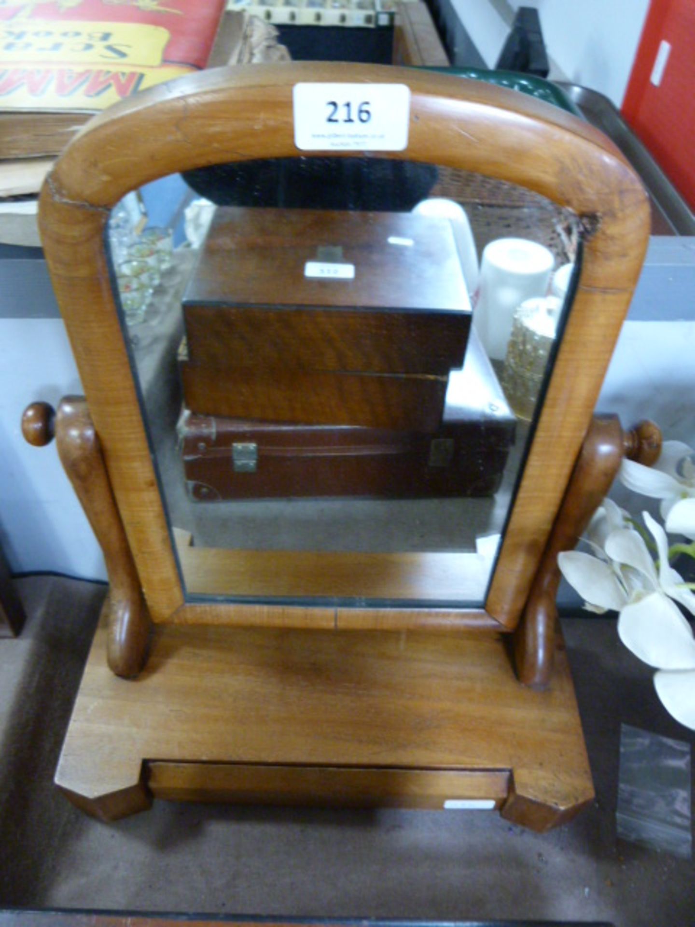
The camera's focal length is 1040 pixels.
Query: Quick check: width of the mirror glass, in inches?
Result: Approximately 11.8 inches.
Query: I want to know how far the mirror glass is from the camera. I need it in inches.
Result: Approximately 28.0 inches.
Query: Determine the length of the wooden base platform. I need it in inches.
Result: Approximately 15.9 inches.
